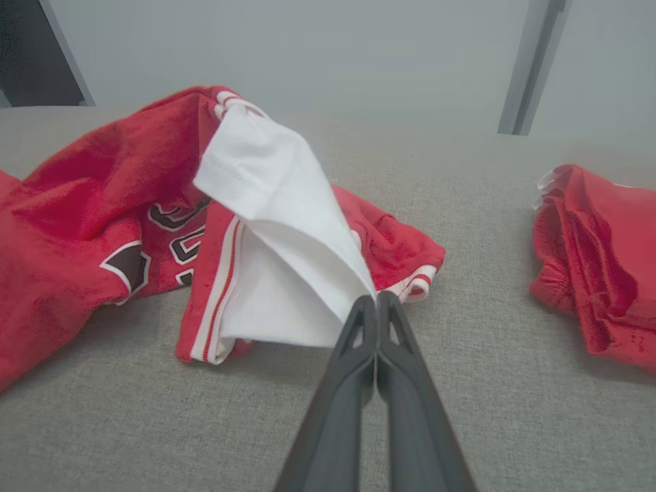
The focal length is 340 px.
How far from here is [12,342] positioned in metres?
0.17

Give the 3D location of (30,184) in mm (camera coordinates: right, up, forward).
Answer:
(-172, 35, 214)

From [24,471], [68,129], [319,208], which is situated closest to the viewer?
[319,208]

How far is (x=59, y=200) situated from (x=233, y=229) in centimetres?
10.2

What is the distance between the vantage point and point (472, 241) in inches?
9.23

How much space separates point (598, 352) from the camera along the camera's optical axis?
0.473ft

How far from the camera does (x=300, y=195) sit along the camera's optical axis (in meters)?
0.14

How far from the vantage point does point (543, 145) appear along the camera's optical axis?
1.209 ft

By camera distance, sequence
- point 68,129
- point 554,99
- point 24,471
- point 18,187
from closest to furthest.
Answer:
point 24,471
point 18,187
point 68,129
point 554,99

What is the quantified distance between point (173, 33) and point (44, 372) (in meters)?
0.78

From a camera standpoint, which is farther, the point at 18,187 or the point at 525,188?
the point at 525,188

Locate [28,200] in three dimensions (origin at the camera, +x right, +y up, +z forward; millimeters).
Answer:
(-166, 25, 204)

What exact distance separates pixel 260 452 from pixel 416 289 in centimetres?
10.7

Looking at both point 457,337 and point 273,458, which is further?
point 457,337

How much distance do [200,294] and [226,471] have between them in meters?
0.09

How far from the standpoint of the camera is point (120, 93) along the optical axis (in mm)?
892

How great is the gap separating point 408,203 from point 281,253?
0.17 m

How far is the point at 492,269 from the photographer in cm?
21.3

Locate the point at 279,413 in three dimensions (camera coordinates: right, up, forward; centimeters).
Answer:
(-2.4, -8.1, 16.0)

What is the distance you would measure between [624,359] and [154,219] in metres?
0.28

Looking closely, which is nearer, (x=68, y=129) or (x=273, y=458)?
(x=273, y=458)

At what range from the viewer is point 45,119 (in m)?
0.47

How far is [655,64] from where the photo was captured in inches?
21.44
